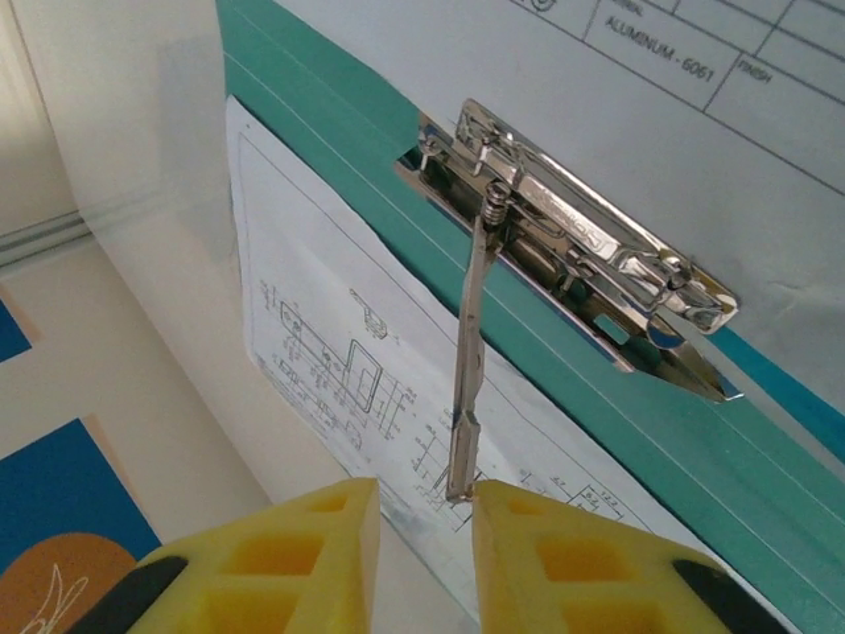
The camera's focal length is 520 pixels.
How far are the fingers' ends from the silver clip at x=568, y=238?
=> approx. 68 mm
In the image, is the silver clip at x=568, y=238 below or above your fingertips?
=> above
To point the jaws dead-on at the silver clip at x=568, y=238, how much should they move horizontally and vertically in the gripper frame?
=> 33 mm right, then 34 mm up
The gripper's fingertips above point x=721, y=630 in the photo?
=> yes
